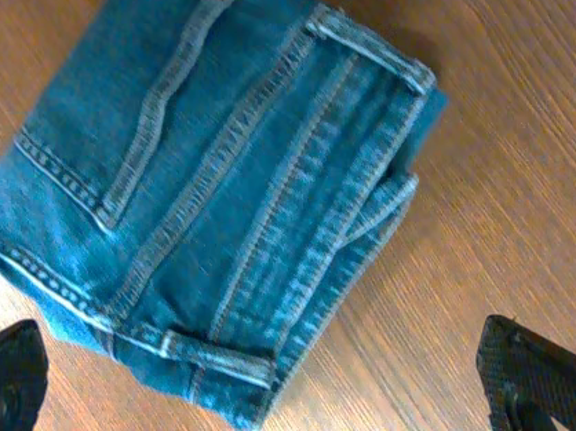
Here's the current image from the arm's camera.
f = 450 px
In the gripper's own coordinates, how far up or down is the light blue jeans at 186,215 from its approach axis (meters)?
Down: 0.046 m
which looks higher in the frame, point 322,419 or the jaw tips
The jaw tips
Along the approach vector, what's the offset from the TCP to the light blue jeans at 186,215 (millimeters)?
Around 133 mm
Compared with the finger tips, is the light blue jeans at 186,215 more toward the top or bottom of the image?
Top
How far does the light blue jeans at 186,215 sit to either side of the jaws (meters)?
Left: 0.041 m
